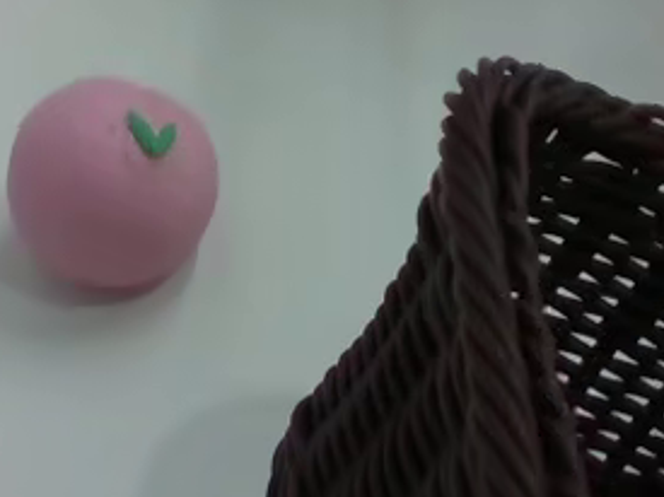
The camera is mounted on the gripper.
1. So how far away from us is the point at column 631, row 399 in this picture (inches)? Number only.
16.3
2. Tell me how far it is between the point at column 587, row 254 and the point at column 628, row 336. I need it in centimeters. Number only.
2.9
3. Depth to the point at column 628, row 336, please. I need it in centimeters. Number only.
40.2
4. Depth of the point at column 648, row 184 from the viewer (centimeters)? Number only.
37.2
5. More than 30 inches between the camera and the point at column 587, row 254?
No
